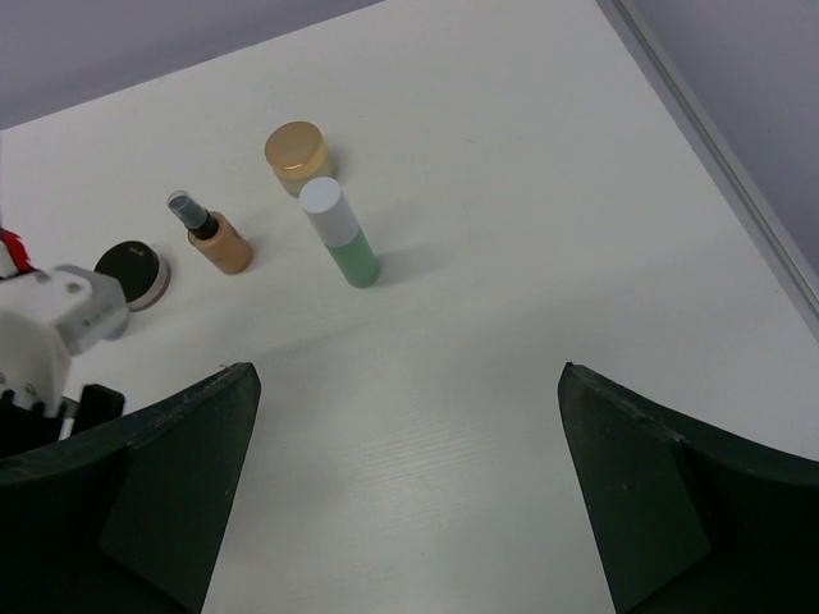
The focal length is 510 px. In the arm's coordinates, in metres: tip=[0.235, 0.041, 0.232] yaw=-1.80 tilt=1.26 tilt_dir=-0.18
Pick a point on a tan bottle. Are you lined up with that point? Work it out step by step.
Tan bottle: pixel (211, 233)
Going straight down, the gripper lands at: (464, 461)
Gap right in the picture ≈ -0.197 m
Gap up in the picture ≈ 0.180 m
Picture right, in the arm's axes = (cos(yaw), sin(yaw)) = (cos(-1.80), sin(-1.80)) = (-0.227, -0.974)
Picture up, in the arm's axes = (-sin(yaw), cos(yaw)) = (0.974, -0.227)
Move = gap right · picture right + gap up · picture up = -0.197 · (-0.227, -0.974) + 0.180 · (0.974, -0.227) = (0.220, 0.151) m
Goal = tip + move = (0.235, 0.041) + (0.220, 0.151) = (0.455, 0.192) m
Length of the move = √(0.220² + 0.151²) = 0.267 m
Lined up (within 0.02 m)? 0.267 ≥ 0.02, so no
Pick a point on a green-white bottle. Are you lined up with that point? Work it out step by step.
Green-white bottle: pixel (323, 198)
Going straight down, the gripper lands at: (464, 461)
Gap right in the picture ≈ -0.079 m
Gap up in the picture ≈ 0.158 m
Picture right, in the arm's axes = (cos(yaw), sin(yaw)) = (cos(-1.80), sin(-1.80)) = (-0.227, -0.974)
Picture up, in the arm's axes = (-sin(yaw), cos(yaw)) = (0.974, -0.227)
Move = gap right · picture right + gap up · picture up = -0.079 · (-0.227, -0.974) + 0.158 · (0.974, -0.227) = (0.172, 0.041) m
Goal = tip + move = (0.235, 0.041) + (0.172, 0.041) = (0.407, 0.082) m
Length of the move = √(0.172² + 0.041²) = 0.177 m
Lined up (within 0.02 m)? 0.177 ≥ 0.02, so no
